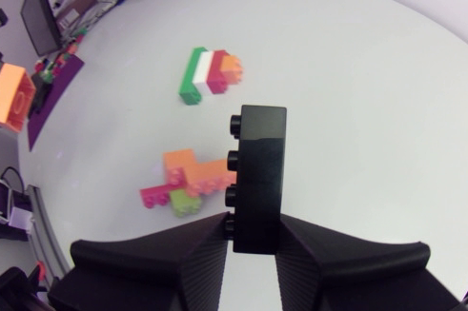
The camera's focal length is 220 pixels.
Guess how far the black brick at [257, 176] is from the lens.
About 10.3cm
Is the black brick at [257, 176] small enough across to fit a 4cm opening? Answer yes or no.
Yes
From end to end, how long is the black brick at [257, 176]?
About 7.5cm
